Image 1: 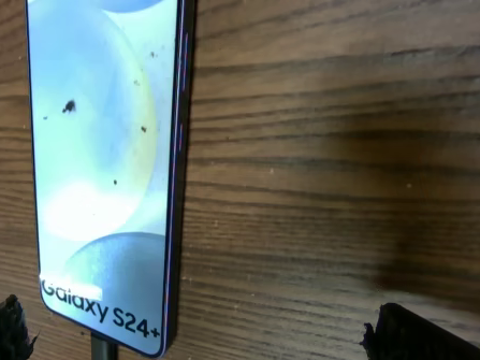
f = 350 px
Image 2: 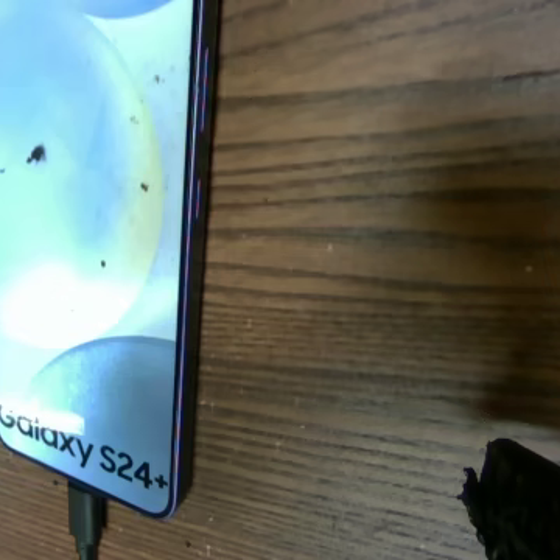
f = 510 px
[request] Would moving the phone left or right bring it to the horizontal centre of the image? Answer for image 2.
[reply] right
